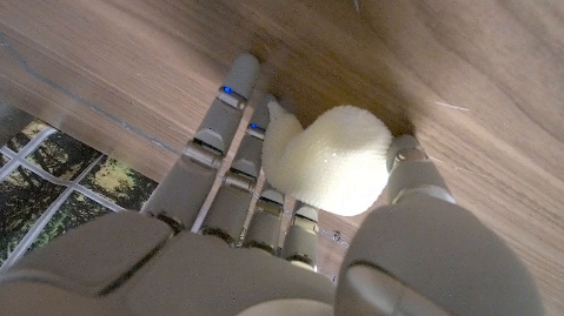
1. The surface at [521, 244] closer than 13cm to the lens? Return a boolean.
False
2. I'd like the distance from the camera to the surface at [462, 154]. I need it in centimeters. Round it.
13
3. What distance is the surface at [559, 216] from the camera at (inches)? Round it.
5
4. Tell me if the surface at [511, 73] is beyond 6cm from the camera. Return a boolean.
True
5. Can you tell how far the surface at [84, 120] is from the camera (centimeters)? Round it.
41
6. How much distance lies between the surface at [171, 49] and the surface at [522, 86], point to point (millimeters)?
182
